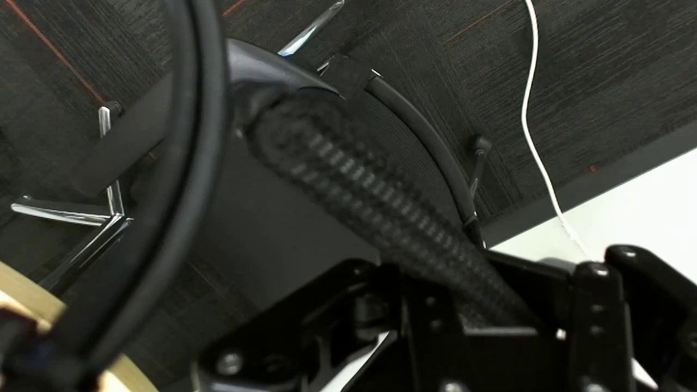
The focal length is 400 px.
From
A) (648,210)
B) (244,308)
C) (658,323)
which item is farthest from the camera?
(244,308)

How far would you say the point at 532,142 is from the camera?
1.095 m

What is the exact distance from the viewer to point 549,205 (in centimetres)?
113.8

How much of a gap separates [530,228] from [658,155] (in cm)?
38.5

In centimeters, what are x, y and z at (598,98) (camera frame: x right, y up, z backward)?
(65.0, 26.1, -105.0)

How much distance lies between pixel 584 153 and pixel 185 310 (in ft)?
4.446

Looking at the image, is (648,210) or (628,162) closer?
(648,210)

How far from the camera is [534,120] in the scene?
1075 mm

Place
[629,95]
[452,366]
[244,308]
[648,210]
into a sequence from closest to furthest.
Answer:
[452,366], [648,210], [629,95], [244,308]

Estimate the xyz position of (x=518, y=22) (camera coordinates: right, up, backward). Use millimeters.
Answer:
(403, 421, -962)

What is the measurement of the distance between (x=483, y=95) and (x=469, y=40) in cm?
14.4

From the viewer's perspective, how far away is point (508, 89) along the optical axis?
1.037 metres

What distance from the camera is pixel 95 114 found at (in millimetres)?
1070

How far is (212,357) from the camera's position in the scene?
3.37 inches

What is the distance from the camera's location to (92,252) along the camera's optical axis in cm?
106.9

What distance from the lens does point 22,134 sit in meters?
1.100

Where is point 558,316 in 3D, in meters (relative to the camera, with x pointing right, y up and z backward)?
(0.058, -0.033, -0.111)

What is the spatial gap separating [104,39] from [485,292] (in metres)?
1.164

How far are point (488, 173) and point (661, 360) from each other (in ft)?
3.603

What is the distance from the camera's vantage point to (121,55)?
100.0cm

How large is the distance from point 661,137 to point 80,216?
163.2cm

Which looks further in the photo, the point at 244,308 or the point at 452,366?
the point at 244,308

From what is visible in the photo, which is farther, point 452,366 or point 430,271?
point 430,271
